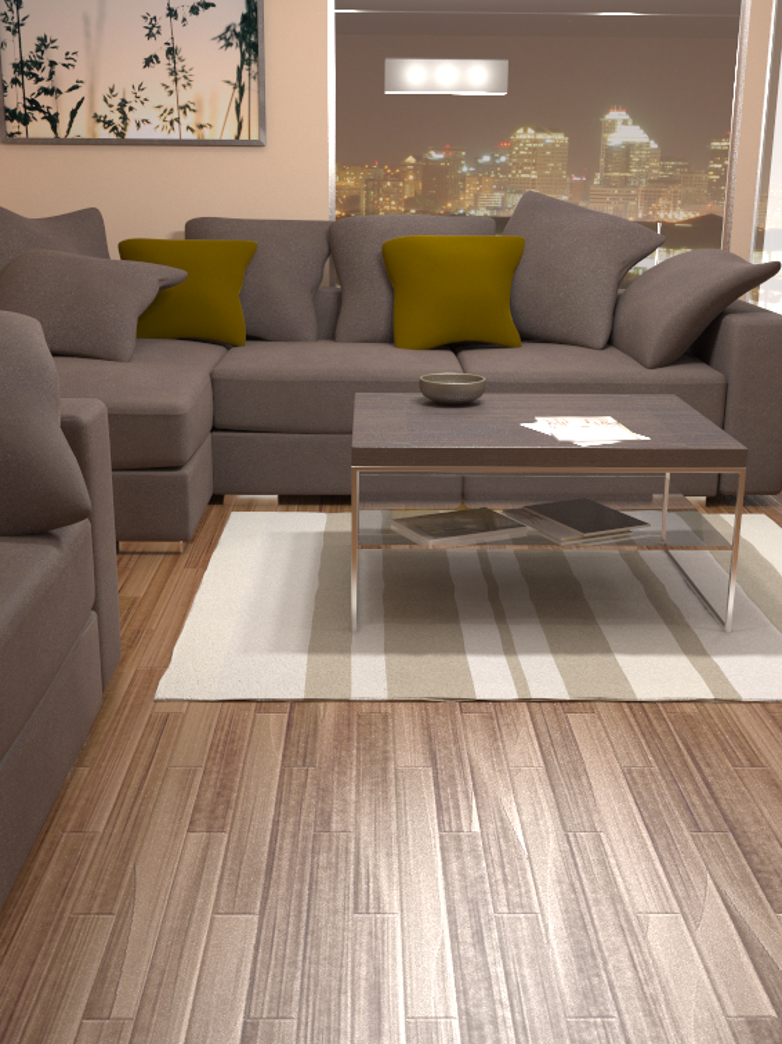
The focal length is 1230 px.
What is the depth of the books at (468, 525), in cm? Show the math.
Opposite edges: (396, 533), (521, 523)
Physical span ≈ 37.6 cm
Span in the image = √((521 - 396)² + (533 - 523)²) = 125 px
Depth = focal length · physical span / span in the image = 1230 · 37.6 / 125 = 370.0 cm
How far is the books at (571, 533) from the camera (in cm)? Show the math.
Opposite edges: (516, 521), (641, 522)
Physical span ≈ 38.3 cm
Span in the image = √((641 - 516)² + (522 - 521)²) = 125 px
Depth = focal length · physical span / span in the image = 1230 · 38.3 / 125 = 376.9 cm
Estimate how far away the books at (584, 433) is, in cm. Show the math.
Opposite edges: (520, 424), (648, 439)
Physical span ≈ 38.2 cm
Span in the image = √((648 - 520)² + (439 - 424)²) = 129 px
Depth = focal length · physical span / span in the image = 1230 · 38.2 / 129 = 364.2 cm
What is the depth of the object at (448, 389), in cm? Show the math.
Opposite edges: (419, 386), (485, 386)
Physical span ≈ 21.9 cm
Span in the image = 485 - 419 = 66 px
Depth = focal length · physical span / span in the image = 1230 · 21.9 / 66 = 408.1 cm
